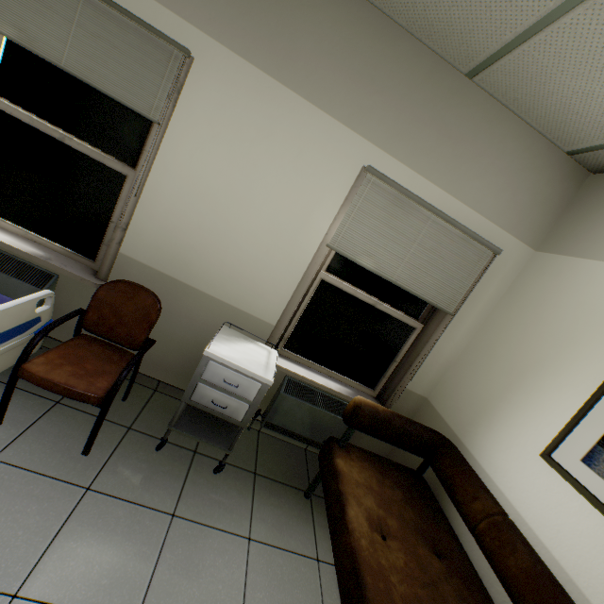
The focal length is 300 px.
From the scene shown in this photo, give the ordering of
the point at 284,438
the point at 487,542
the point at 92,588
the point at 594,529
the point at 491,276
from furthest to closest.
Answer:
the point at 284,438, the point at 491,276, the point at 487,542, the point at 594,529, the point at 92,588

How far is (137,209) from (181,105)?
79 cm

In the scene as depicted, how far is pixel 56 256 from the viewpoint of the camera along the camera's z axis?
2328mm

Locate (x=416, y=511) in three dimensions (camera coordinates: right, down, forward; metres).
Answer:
(0.78, 1.44, 2.07)

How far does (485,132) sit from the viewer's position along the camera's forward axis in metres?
2.27

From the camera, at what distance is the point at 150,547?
161 centimetres

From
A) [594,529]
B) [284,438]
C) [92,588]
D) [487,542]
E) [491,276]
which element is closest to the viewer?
[92,588]

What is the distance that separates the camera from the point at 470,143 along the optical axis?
89.8 inches

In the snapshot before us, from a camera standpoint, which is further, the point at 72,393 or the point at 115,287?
the point at 115,287

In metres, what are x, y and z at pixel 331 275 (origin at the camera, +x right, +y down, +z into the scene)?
(0.26, -0.24, 2.65)

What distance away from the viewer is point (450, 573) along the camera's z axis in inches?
69.0

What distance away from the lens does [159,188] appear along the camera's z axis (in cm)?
221

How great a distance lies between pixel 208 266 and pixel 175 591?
6.36 ft

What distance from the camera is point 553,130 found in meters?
2.17

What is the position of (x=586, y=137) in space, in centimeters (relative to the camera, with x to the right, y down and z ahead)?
(195, -113, 207)

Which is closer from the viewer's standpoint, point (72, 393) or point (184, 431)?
point (72, 393)

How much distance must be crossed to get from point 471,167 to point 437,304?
1.10 metres

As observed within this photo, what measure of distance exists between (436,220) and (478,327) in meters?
1.08

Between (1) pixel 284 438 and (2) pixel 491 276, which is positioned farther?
(1) pixel 284 438

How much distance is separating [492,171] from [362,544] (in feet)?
8.81

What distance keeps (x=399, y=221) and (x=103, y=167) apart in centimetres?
228

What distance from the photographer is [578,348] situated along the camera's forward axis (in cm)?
192

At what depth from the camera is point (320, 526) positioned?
2254 mm
